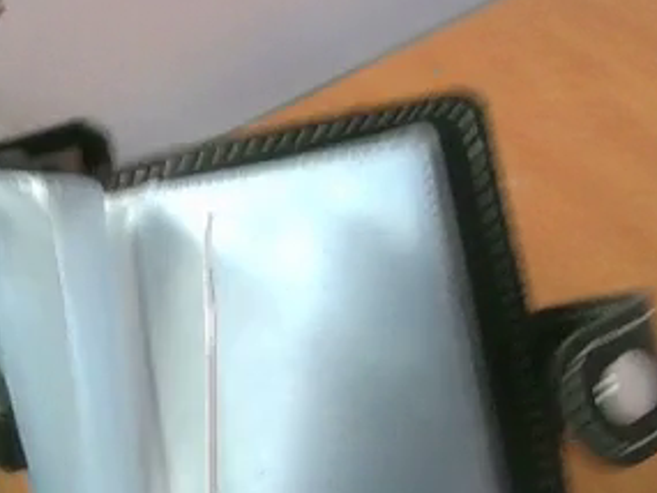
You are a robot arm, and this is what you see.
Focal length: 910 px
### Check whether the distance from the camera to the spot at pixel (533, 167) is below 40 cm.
No

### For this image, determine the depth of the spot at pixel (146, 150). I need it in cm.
81.3 cm

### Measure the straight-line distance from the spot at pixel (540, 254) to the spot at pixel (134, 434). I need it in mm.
466 mm

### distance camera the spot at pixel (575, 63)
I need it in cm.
70.6 cm

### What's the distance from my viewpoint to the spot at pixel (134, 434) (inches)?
5.4 in

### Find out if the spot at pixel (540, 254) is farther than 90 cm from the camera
No

